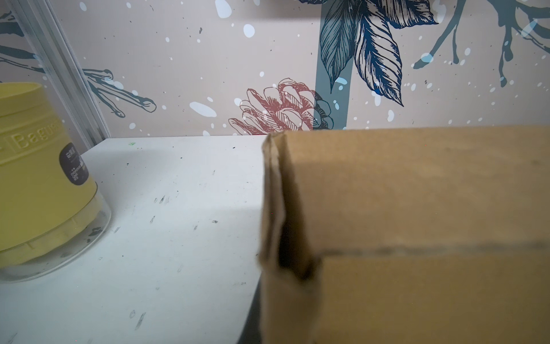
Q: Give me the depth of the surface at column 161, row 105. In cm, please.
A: 47.6 centimetres
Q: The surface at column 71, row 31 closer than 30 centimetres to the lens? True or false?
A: false
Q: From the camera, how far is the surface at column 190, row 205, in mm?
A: 275 millimetres
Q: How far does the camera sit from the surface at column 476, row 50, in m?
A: 0.436 metres
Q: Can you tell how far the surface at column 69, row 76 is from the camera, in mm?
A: 419 millimetres
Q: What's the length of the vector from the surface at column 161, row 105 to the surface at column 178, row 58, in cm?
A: 11.5 centimetres
